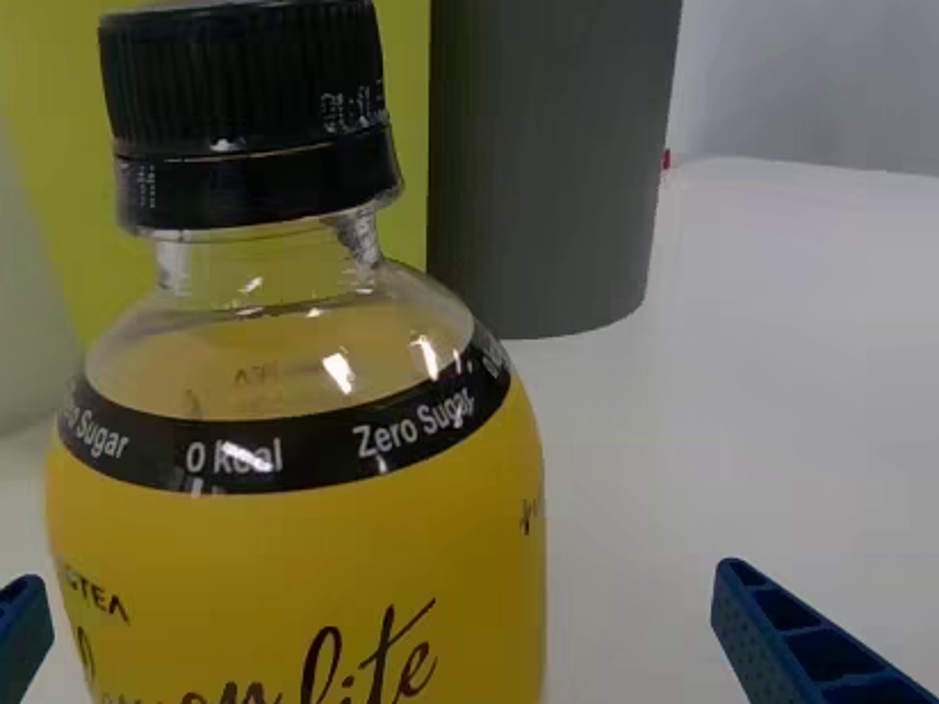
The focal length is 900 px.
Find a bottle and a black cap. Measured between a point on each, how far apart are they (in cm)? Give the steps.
Bottle: at (299, 545), depth ≈ 8.8 cm
Black cap: at (231, 110), depth ≈ 8.6 cm
Offset across the image ≈ 4.3 cm
Depth offset = 8.8 − 8.6 = 0.2 cm
Distance = √(offset across the image² + depth offset²) = √(4.3² + 0.2²) = 4.3 cm
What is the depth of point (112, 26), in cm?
9.0
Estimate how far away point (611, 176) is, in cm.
48.7
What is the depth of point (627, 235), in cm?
51.2
